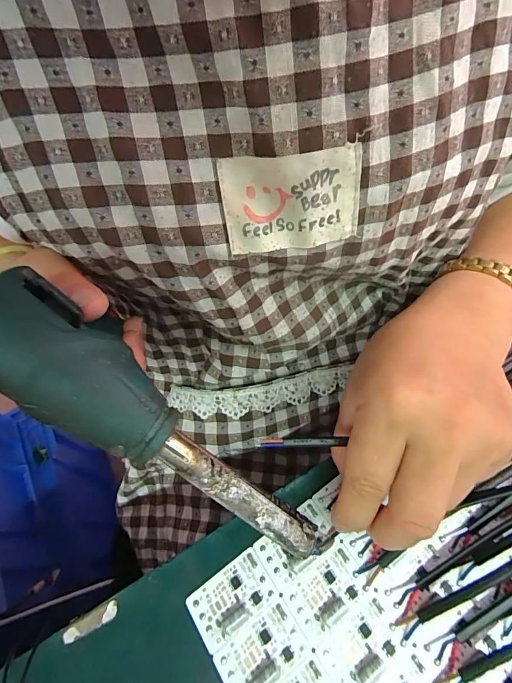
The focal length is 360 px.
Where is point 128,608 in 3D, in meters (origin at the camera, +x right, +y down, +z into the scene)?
(-0.061, 0.128, 0.175)

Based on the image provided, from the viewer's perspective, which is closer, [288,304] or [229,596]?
[229,596]

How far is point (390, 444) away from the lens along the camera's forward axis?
0.146 m

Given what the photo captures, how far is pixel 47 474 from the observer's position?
2.276ft

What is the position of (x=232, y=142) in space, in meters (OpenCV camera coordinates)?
(-0.009, -0.082, 0.144)

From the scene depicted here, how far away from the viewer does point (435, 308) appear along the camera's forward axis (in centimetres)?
18.5

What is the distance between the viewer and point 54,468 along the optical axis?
2.335 feet

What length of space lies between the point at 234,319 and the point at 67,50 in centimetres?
13.1

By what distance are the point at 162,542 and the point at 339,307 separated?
0.807 feet

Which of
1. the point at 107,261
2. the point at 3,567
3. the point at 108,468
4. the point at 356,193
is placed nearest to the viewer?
the point at 356,193

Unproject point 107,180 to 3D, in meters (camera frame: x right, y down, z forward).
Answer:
(-0.062, -0.068, 0.149)

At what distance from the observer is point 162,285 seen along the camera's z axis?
0.177 meters

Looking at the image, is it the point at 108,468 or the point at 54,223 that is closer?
the point at 54,223

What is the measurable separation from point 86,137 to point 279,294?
12.0 cm

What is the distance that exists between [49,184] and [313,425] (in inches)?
9.39

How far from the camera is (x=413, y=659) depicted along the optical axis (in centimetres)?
16.4

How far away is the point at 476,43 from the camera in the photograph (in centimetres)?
13.6

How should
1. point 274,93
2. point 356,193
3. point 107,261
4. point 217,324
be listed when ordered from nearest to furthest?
point 274,93 → point 356,193 → point 107,261 → point 217,324

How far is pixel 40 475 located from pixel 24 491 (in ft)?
0.144

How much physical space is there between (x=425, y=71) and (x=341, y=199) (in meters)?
0.053

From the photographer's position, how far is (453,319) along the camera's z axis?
0.586 ft

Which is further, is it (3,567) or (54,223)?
(3,567)

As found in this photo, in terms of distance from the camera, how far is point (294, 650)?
0.542 feet
